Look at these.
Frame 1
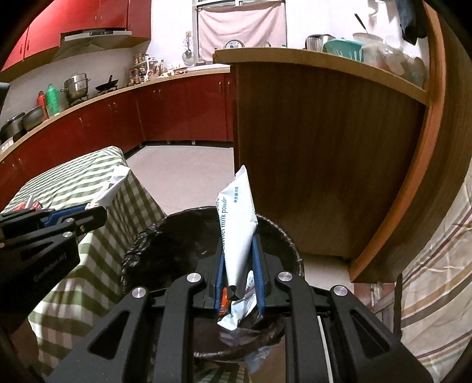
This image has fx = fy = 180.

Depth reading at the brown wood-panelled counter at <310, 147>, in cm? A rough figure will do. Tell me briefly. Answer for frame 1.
44 centimetres, roughly.
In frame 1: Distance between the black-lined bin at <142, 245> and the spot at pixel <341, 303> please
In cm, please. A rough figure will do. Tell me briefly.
Roughly 24 centimetres in a straight line.
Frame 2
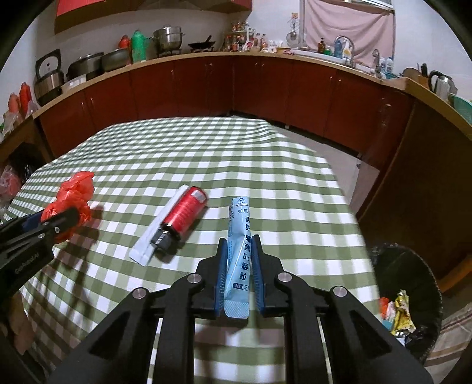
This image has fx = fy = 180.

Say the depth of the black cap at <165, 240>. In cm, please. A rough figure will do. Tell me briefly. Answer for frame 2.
Approximately 14 centimetres.
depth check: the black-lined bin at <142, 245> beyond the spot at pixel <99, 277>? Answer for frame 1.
Yes.
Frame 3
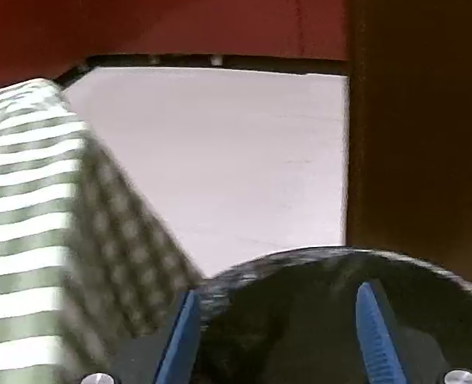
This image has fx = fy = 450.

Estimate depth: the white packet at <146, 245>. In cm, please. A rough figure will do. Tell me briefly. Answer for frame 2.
The camera is 15 centimetres from the white packet at <146, 245>.
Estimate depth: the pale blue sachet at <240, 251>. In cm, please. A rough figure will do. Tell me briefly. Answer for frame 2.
Looks like 11 centimetres.
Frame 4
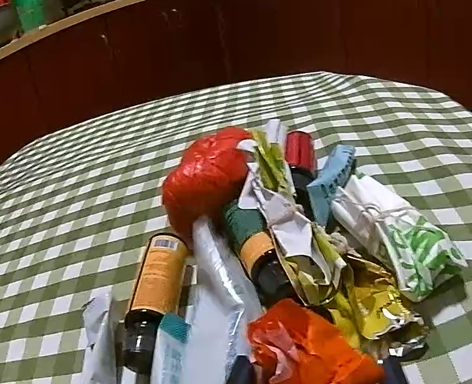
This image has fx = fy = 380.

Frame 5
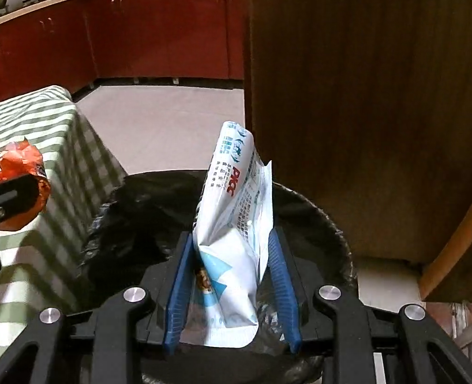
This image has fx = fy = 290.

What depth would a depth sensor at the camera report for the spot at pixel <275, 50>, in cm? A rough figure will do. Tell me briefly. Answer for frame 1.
It's about 29 centimetres away.
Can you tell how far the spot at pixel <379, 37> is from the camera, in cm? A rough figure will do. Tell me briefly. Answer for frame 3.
Roughly 45 centimetres.
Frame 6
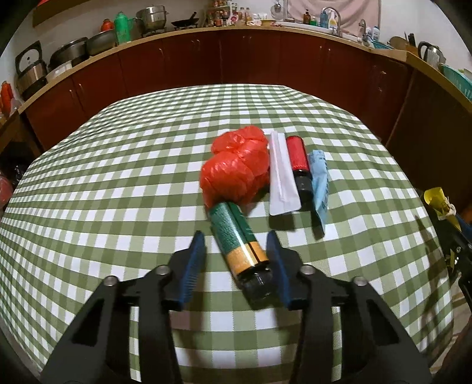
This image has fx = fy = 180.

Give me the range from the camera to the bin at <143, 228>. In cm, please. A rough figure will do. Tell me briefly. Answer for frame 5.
It's about 27 centimetres away.
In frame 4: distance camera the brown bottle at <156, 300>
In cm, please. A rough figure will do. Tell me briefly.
16 centimetres, roughly.
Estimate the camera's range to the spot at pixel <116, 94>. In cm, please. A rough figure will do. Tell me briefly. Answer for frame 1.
Looks like 125 centimetres.
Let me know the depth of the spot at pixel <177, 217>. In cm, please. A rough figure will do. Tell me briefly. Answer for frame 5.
I'd say 30 centimetres.
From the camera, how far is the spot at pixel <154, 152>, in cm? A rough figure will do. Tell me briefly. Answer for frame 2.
Maybe 28 centimetres.
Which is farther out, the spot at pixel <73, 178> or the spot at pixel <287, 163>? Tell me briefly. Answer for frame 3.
The spot at pixel <287, 163>, by depth.
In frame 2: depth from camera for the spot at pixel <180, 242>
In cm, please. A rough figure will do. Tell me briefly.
Looks like 16 centimetres.
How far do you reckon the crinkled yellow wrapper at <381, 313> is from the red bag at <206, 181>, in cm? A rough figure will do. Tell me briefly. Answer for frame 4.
Around 11 centimetres, point to point.
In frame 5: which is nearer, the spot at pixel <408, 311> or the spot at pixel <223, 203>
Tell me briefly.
Closer: the spot at pixel <408, 311>
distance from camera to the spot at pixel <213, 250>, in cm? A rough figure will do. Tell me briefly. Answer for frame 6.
It's roughly 13 centimetres from the lens.
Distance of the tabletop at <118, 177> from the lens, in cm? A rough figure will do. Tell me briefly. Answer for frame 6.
The depth is 18 centimetres.
